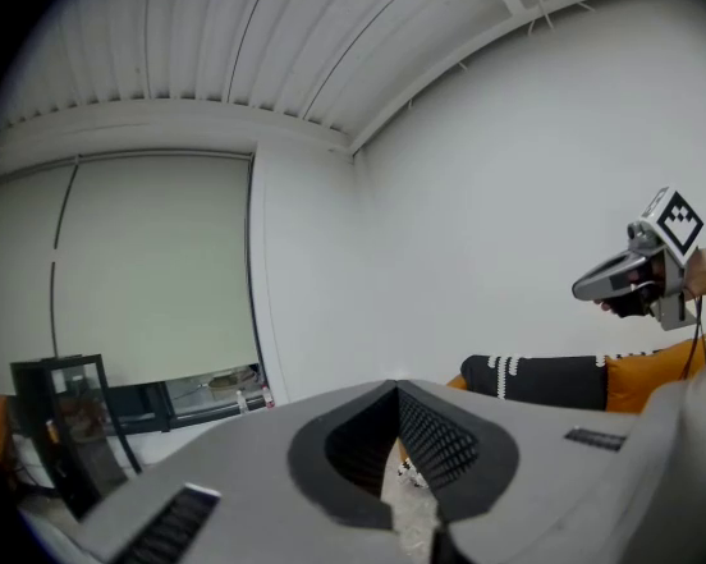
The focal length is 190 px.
Q: Along the viewing direction, how far away is point (x=468, y=174) (m)? Use a full sentence.
A: From the look of it, point (x=468, y=174) is 1.0 metres from the camera.
Q: Which is the more faraway one, point (x=380, y=177) or point (x=315, y=381)? Use a full sentence.
A: When point (x=380, y=177) and point (x=315, y=381) are compared by camera distance, the farther is point (x=380, y=177).
Q: What's the distance from my viewpoint to point (x=455, y=330) (m)? Tell me briefly.
A: Point (x=455, y=330) lies at roughly 1.1 metres from the camera.
Q: Tell me how far it is between point (x=315, y=381) and point (x=326, y=336). Give it in m. Use a full sentence.
A: A straight line from point (x=315, y=381) to point (x=326, y=336) would be 0.3 metres long.
Q: How far does point (x=290, y=239) lie from the point of view of this shot (m)? Tell me briefly.
A: The scene depth at point (x=290, y=239) is 1.4 metres.
Q: What's the distance to point (x=326, y=336) from the camera position (m)? Tell me briefly.
A: The picture puts point (x=326, y=336) at a depth of 1.4 metres.
